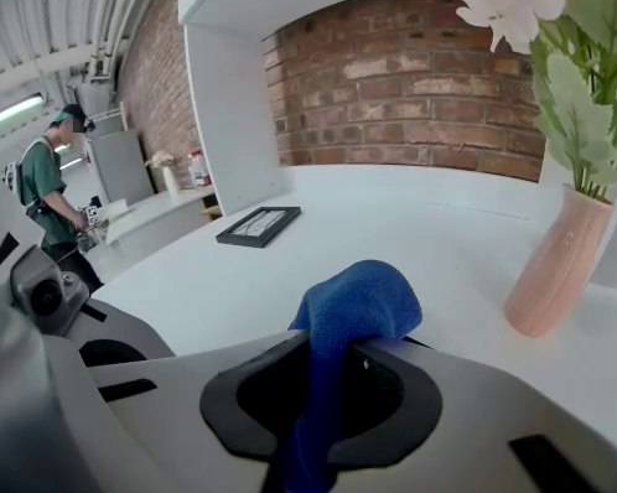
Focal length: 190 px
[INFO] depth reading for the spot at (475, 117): 27 centimeters
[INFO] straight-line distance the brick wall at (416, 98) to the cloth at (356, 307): 50 centimeters
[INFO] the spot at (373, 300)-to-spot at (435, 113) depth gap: 22 centimeters
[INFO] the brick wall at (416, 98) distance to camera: 32 centimeters
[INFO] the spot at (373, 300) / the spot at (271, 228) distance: 27 centimeters
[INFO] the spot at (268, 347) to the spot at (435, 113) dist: 53 centimeters
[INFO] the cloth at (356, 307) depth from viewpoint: 10 centimeters
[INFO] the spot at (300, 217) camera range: 40 centimeters
